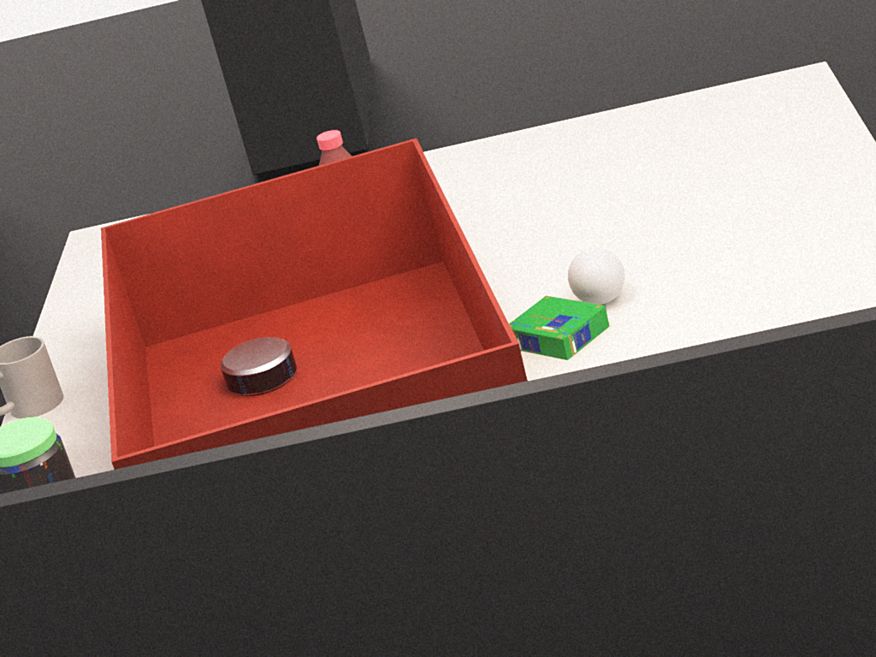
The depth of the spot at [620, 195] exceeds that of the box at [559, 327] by one foot.
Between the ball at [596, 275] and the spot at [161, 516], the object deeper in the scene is the ball at [596, 275].
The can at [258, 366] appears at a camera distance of seven feet.
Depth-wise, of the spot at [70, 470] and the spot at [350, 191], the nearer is the spot at [70, 470].
